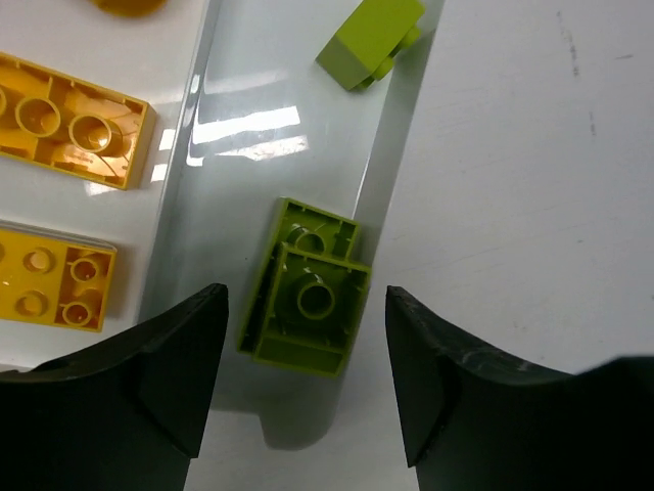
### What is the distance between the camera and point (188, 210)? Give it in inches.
Around 6.6 inches.

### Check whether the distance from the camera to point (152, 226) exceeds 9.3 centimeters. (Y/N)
Y

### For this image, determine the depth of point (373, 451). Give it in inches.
Roughly 8.2 inches.

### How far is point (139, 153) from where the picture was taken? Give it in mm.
Around 148 millimeters.

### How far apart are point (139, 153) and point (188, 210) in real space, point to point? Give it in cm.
Approximately 3.0 centimeters.

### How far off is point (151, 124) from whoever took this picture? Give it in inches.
The depth is 6.0 inches.

